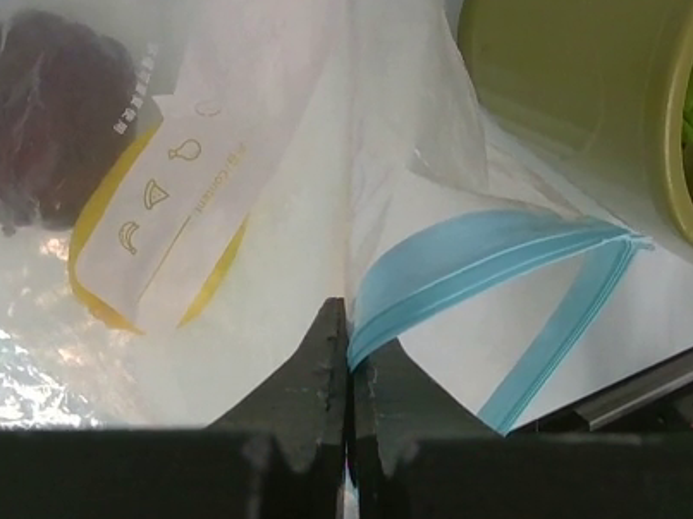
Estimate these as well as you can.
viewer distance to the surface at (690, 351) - 59.1 centimetres
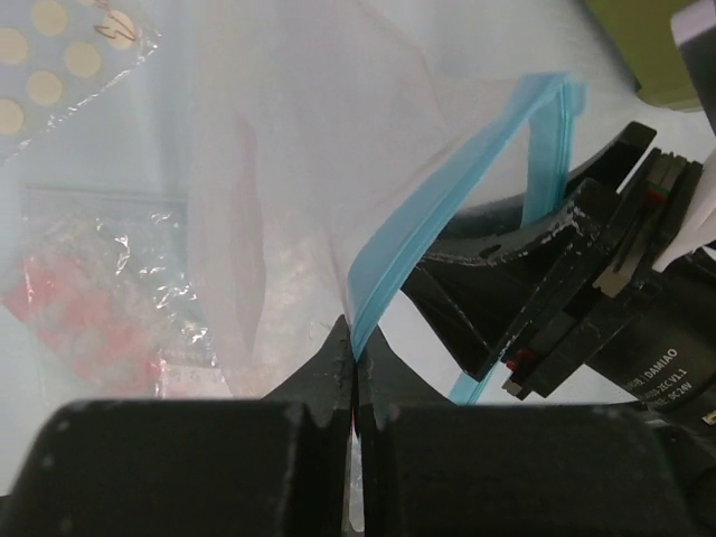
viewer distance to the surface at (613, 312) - 14.8 centimetres
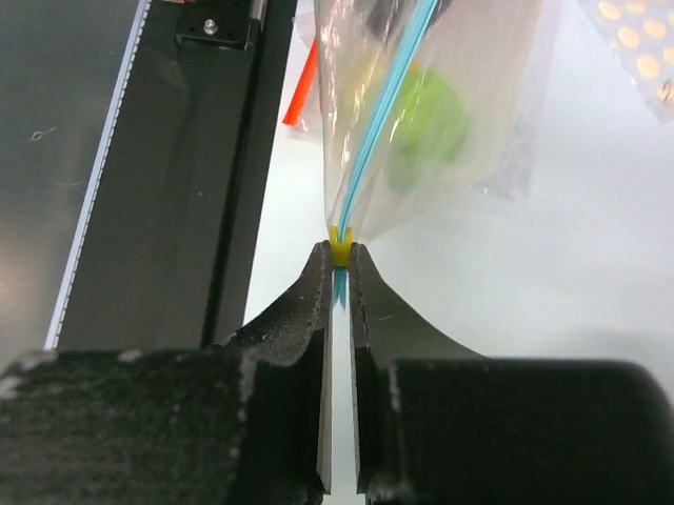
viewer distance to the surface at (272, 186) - 41.6 centimetres
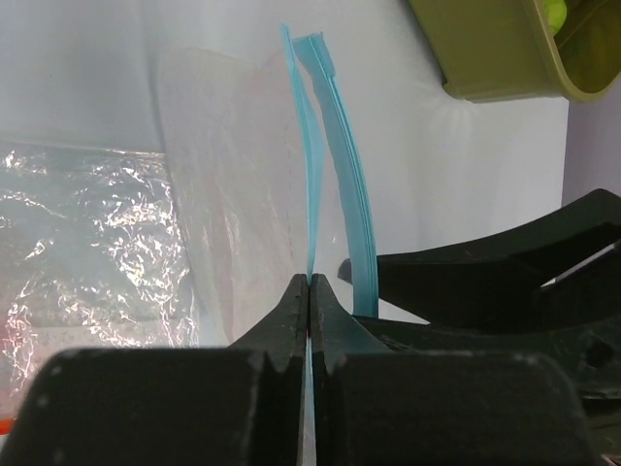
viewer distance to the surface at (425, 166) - 52.2 centimetres
